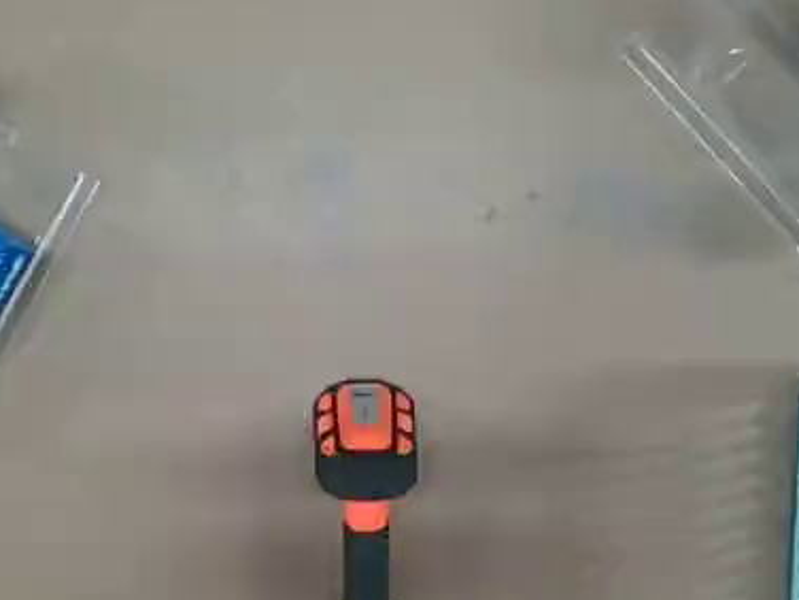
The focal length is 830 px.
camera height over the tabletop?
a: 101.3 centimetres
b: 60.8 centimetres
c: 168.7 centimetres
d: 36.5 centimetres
b
